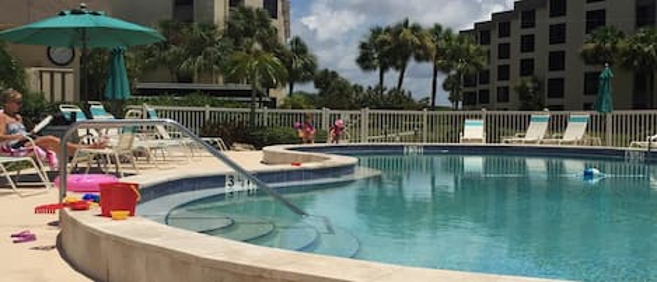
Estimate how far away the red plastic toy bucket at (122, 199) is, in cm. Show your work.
Endpoints: (99, 199), (139, 199)
True size ≈ 24.7 cm
Size in the image = 139 - 99 = 40 px
Focal length ≈ 700 px
Distance = focal length * true size / size in the image = 700 * 24.7 / 40 = 432.2 cm
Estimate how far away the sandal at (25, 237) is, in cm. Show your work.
Endpoints: (12, 239), (36, 236)
True size ≈ 16.4 cm
Size in the image = sqrt((36 - 12)^2 + (239 - 236)^2) = 24 px
Distance = focal length * true size / size in the image = 700 * 16.4 / 24 = 478.3 cm
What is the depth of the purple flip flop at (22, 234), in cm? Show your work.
Endpoints: (10, 236), (31, 232)
True size ≈ 15.1 cm
Size in the image = sqrt((31 - 10)^2 + (236 - 232)^2) = 21 px
Distance = focal length * true size / size in the image = 700 * 15.1 / 21 = 503.3 cm
